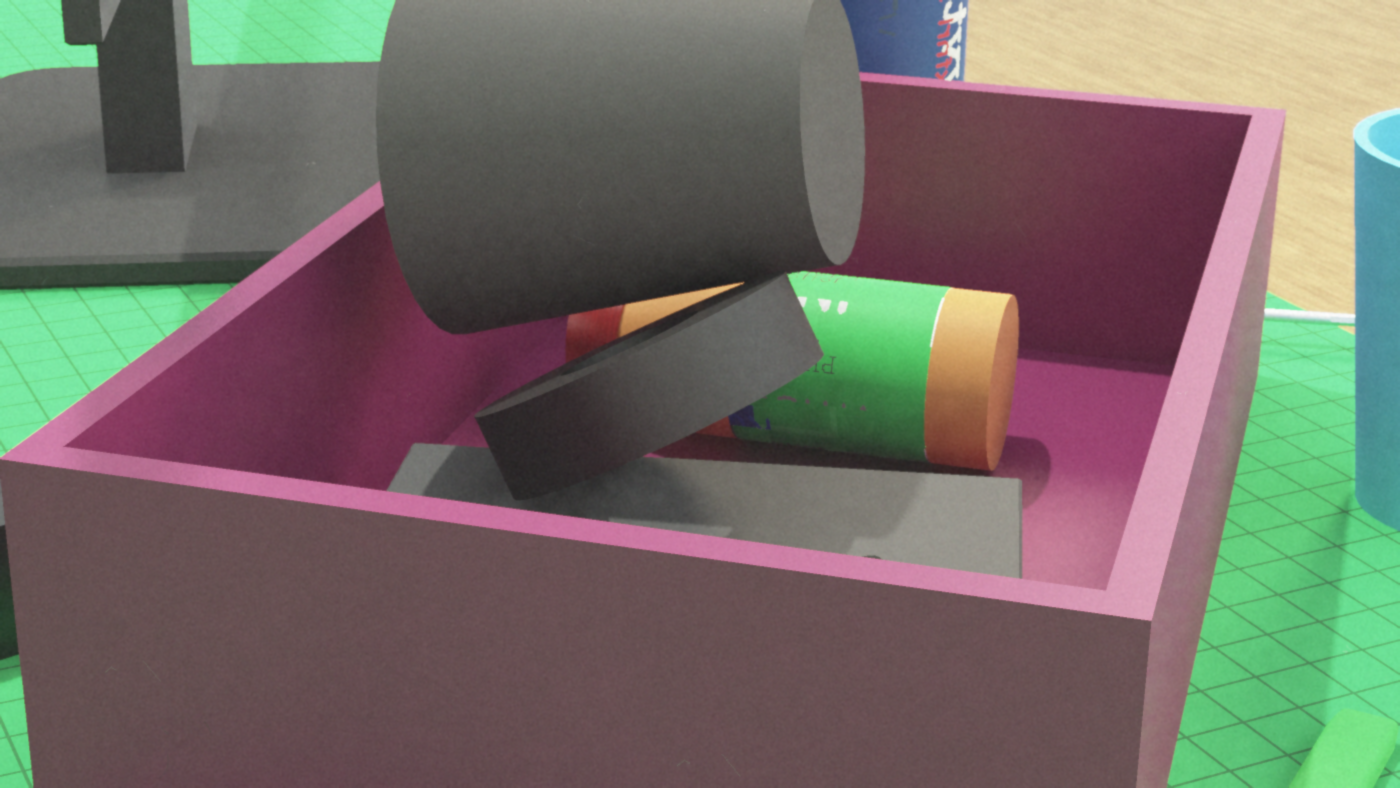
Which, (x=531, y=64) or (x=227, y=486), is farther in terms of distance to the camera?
(x=531, y=64)

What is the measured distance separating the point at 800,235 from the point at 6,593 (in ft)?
0.596

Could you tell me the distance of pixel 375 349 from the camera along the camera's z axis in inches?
22.37

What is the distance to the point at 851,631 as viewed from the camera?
1.296ft

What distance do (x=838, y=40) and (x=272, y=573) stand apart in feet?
0.616

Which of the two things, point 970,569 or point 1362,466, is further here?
point 1362,466

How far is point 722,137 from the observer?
50.5 centimetres

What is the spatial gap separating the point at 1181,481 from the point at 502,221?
16.2 cm

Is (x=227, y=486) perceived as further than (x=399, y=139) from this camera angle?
No

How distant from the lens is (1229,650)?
52.8 centimetres

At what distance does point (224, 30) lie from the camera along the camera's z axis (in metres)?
1.010

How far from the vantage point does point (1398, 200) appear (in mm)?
551

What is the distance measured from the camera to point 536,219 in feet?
1.693

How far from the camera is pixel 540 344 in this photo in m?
0.681

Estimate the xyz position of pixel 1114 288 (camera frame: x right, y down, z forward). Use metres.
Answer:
(0.112, -0.029, 0.668)

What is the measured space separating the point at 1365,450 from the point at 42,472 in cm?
31.6

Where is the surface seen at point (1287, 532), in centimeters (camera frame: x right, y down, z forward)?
(13.9, 3.3, 58.2)
